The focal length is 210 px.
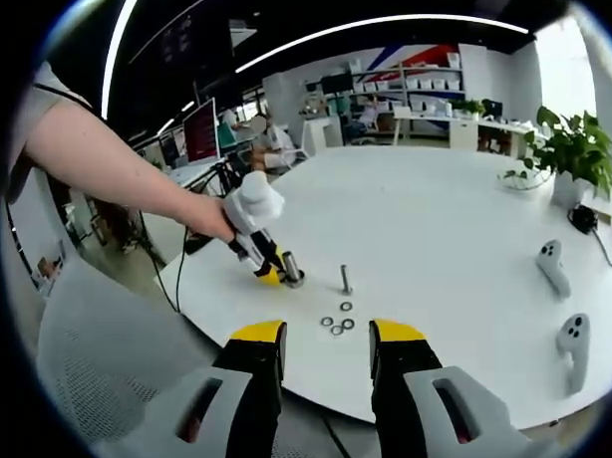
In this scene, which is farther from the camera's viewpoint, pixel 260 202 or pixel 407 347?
pixel 260 202

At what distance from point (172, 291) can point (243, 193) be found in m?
0.36

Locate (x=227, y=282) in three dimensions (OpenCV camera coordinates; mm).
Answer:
(-171, 115, 428)

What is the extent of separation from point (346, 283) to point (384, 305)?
70 mm

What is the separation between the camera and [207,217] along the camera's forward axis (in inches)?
11.66

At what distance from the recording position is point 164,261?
77.48 inches

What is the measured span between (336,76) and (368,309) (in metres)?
4.40

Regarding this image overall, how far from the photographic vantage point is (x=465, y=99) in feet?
10.25

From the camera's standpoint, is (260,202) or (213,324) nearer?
(260,202)

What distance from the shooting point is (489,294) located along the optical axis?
234mm

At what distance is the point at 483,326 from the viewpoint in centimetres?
19.8

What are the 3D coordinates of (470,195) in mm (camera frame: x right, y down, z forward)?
(487, -101, 481)

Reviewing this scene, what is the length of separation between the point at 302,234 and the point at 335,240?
9.0cm

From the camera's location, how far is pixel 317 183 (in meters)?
0.79

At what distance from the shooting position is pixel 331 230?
0.50 metres

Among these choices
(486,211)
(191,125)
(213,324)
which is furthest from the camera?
(191,125)

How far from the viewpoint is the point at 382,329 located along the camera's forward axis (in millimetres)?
92

